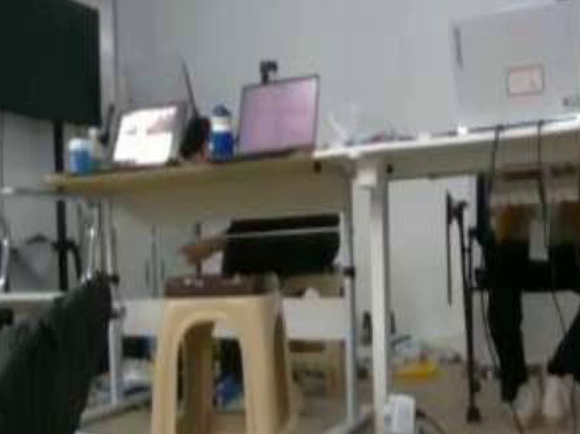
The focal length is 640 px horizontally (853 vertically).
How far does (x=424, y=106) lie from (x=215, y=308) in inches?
106.93

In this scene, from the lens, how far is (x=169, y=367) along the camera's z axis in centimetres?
167.9

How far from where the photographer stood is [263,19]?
15.422 feet

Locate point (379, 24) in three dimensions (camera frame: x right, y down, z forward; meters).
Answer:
(0.592, -0.932, 4.237)

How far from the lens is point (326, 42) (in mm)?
4436

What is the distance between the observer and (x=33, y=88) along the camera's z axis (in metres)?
3.76

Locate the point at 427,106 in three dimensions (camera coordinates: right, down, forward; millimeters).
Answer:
(872, -517, 4065)

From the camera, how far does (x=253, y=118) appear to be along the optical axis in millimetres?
2286

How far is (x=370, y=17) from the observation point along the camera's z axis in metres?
4.27

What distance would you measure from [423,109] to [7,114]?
8.013 ft

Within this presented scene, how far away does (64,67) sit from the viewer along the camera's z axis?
13.062 ft

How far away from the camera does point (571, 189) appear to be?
6.997 ft

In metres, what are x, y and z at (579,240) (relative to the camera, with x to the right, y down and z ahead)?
(1.017, 0.062, 2.195)

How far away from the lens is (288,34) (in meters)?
4.59

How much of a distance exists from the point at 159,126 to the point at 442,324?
2.07m
